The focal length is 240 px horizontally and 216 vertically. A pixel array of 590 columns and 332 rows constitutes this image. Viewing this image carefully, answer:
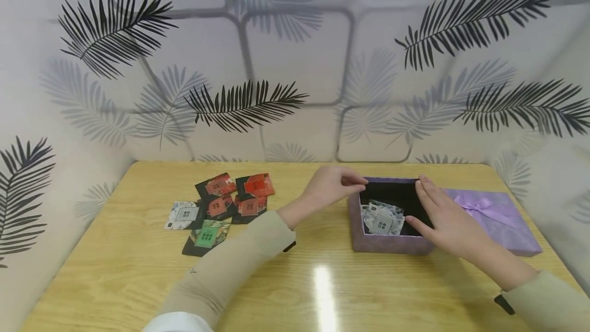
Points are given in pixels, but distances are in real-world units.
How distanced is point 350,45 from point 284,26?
0.125 metres

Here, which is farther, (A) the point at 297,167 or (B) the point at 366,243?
(A) the point at 297,167

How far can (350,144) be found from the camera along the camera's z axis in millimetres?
618

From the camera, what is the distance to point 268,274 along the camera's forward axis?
1.512 ft

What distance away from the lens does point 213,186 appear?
609 mm

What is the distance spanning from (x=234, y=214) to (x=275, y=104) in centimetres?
29.5

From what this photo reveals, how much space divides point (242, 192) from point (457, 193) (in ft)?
1.652

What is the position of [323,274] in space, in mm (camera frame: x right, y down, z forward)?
(56, 229, 458)

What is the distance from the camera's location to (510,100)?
49.9cm

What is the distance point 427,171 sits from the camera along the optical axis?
64.5 centimetres

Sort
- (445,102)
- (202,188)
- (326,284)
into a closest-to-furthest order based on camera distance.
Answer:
(326,284) < (445,102) < (202,188)

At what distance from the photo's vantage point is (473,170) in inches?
25.02

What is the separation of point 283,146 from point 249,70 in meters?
0.224

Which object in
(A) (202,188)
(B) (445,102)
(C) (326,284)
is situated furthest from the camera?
(A) (202,188)

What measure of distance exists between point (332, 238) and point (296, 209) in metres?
0.170

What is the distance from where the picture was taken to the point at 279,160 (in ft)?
2.177

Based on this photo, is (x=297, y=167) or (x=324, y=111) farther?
(x=297, y=167)

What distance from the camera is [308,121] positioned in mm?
567

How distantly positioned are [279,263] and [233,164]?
32.5 centimetres

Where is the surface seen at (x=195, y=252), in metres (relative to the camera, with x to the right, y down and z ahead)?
(-0.205, 0.197, 0.495)

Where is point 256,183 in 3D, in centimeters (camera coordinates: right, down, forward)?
(-9.6, 4.9, 61.2)

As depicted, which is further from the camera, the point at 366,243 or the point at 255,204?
the point at 255,204

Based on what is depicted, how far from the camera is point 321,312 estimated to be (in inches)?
16.54
